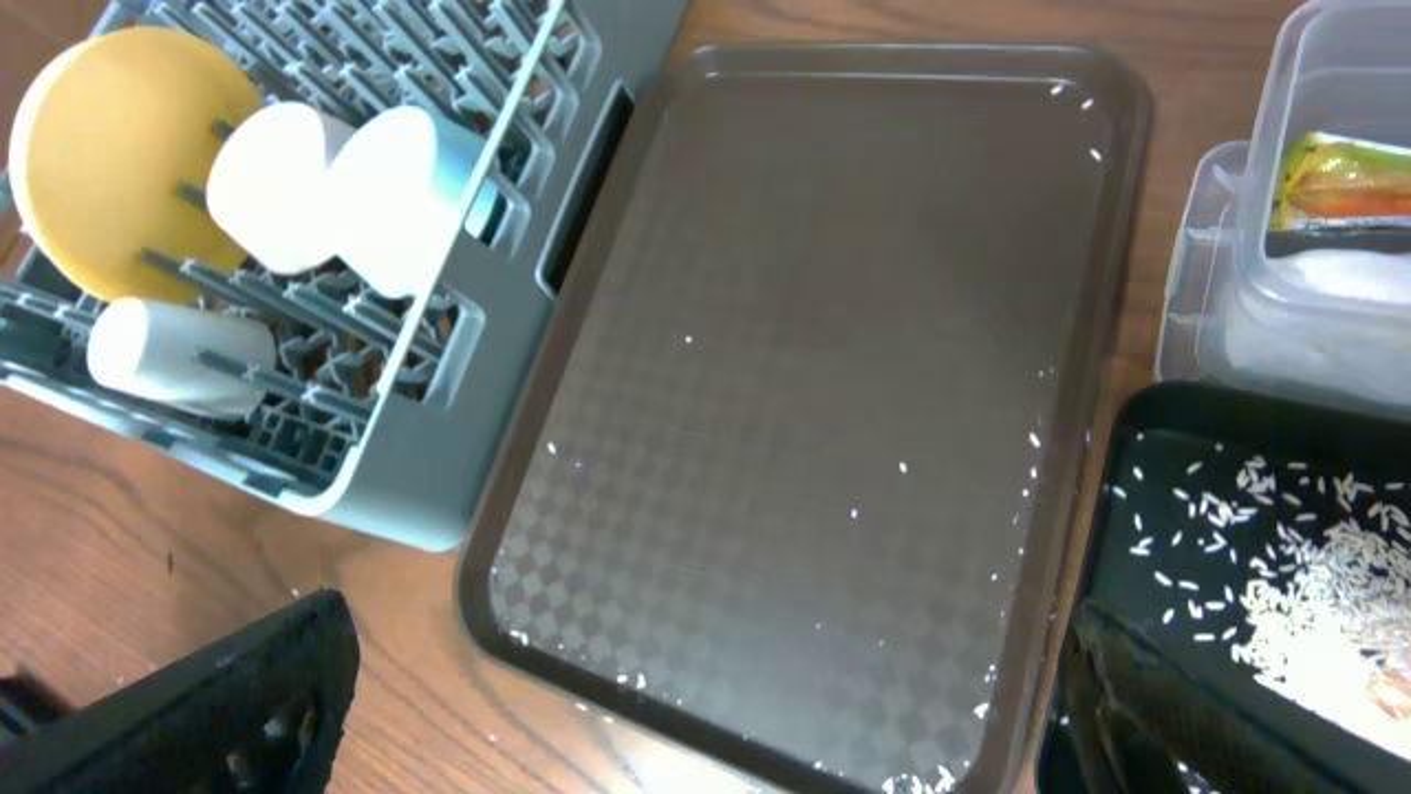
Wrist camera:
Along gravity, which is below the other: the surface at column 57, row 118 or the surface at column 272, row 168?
The surface at column 272, row 168 is lower.

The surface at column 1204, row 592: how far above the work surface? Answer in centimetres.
Its height is 0.0 centimeters.

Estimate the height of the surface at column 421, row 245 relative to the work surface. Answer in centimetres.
It's 8.6 centimeters up.

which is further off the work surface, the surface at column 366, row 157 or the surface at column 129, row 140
The surface at column 129, row 140 is higher.

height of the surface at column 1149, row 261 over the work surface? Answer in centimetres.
Its height is 0.0 centimeters.

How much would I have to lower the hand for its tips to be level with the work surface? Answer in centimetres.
The tips are 26.5 centimeters up.

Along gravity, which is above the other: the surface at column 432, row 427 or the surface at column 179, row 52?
It's the surface at column 179, row 52.

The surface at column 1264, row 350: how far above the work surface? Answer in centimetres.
Its height is 2.3 centimeters.

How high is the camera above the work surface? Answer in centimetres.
The camera is at 35.9 centimeters.

